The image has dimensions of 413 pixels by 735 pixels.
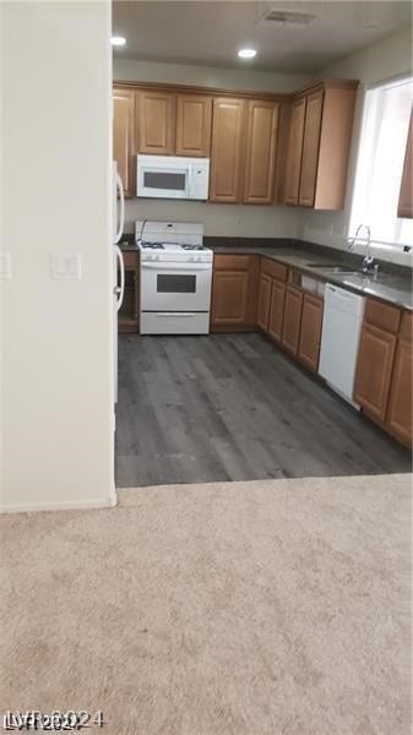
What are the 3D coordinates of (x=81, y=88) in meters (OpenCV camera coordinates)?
(-0.49, -1.10, 2.24)

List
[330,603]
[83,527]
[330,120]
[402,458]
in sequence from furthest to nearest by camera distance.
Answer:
[330,120]
[402,458]
[83,527]
[330,603]

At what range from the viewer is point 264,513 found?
2.75 meters

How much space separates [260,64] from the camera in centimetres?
576

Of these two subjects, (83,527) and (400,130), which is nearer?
(83,527)

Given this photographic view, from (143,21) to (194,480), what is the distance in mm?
3596

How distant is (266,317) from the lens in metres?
5.97

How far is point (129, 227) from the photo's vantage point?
6320 millimetres

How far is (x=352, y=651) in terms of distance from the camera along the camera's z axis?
1.96 metres

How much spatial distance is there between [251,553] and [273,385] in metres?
2.32

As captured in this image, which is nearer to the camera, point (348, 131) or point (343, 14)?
point (343, 14)

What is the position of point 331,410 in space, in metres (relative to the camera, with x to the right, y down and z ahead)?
(0.91, 0.32, 4.17)

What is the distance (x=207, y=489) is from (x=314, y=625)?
101 cm

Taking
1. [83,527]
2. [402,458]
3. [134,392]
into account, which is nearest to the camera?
[83,527]

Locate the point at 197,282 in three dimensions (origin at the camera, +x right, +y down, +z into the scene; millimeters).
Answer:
(-89, -885, 5934)

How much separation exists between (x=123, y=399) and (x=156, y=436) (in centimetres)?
68

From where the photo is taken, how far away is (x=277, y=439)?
3.62 m

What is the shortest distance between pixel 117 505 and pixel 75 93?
182 centimetres

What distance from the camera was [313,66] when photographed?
5812 millimetres

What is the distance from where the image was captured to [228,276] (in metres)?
6.11

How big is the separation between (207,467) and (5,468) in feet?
3.62

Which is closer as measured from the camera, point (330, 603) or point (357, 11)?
point (330, 603)

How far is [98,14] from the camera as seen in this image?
2.18 m
